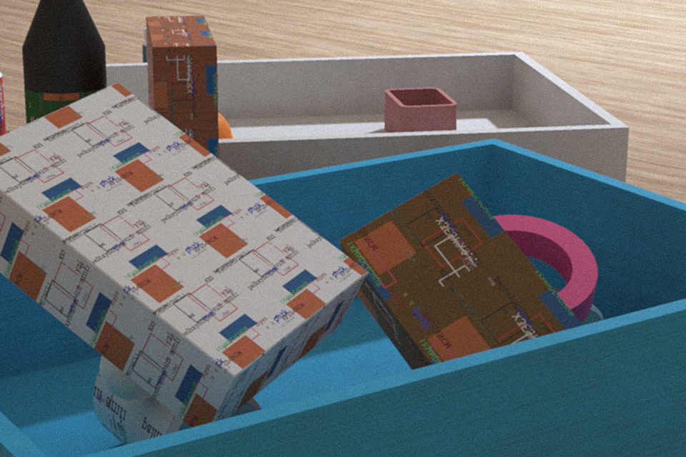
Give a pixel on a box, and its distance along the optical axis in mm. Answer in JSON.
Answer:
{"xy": [164, 255], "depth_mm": 935}

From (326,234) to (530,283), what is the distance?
317 millimetres

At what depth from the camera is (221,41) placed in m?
2.420

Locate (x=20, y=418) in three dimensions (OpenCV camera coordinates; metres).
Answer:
(-0.227, 0.134, 1.086)

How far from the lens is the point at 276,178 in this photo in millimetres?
1248

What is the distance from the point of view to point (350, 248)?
1.029 meters

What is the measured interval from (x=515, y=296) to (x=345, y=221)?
320 mm

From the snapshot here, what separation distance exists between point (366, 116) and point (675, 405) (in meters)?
1.003

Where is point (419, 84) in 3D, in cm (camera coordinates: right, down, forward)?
(9.7, -18.2, 195.3)

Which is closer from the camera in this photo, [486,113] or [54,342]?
[54,342]

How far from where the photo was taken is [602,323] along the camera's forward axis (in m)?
0.946

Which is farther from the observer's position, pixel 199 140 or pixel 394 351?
pixel 199 140

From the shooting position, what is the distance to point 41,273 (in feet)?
3.045

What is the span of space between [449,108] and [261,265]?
0.868 metres

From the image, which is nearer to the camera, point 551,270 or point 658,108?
point 551,270

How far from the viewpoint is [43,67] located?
1.396m

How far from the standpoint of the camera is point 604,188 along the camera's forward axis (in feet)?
4.082

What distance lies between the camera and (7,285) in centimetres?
113.4
